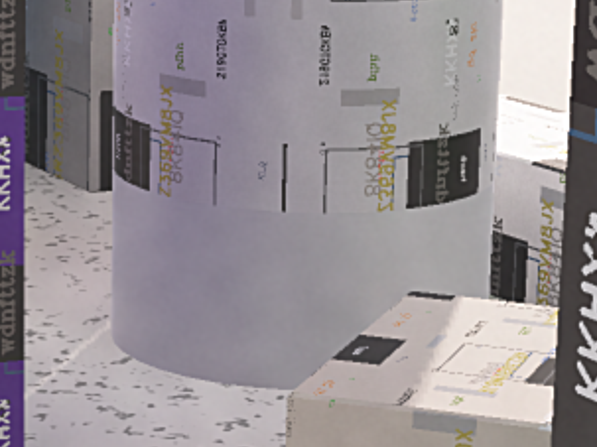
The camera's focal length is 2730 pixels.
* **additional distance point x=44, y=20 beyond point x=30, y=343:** 16.2 cm.
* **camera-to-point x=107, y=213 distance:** 75.2 cm.
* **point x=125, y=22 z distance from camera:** 60.5 cm.
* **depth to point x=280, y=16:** 57.8 cm.
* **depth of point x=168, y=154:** 59.6 cm.
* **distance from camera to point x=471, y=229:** 61.1 cm.
